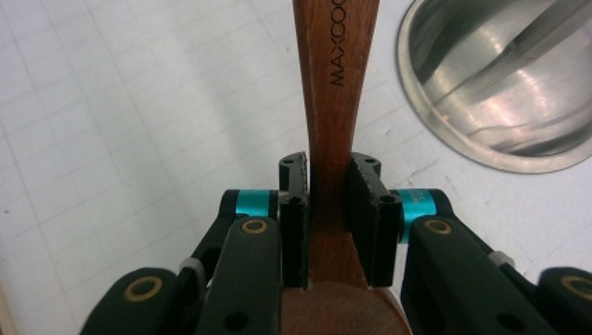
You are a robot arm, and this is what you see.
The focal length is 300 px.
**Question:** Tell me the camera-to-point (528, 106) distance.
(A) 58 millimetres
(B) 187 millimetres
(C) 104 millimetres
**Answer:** B

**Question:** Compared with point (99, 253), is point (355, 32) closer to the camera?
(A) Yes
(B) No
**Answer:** A

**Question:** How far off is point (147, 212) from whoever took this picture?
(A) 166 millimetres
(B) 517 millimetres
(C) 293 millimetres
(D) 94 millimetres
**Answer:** A

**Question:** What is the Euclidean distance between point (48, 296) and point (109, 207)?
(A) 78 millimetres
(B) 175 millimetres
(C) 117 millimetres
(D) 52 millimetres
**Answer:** D

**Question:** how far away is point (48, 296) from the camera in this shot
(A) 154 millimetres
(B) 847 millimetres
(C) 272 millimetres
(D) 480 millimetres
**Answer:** A

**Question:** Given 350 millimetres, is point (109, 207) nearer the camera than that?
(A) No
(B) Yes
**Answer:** B

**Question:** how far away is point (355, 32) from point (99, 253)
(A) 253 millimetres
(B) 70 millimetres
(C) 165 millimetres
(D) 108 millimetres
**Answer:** C

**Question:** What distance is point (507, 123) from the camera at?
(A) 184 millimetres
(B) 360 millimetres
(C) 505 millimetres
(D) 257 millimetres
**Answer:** A

